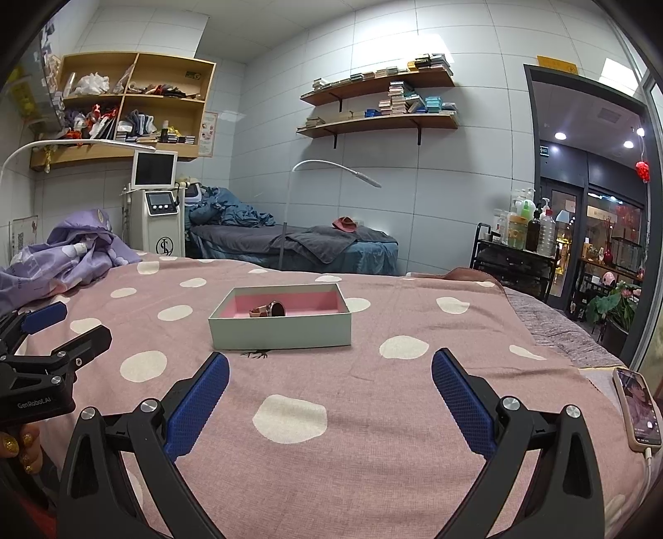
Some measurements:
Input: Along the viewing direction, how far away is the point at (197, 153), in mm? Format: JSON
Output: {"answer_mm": 1624}
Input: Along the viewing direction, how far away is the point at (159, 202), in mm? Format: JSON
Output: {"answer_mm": 1310}
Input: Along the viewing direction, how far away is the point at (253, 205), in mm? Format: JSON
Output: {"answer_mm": 2525}
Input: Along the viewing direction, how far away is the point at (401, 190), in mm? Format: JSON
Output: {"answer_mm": 1509}
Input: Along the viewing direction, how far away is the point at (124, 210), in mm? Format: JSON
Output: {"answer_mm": 1229}
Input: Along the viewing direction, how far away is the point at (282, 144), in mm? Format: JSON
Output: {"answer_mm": 2125}
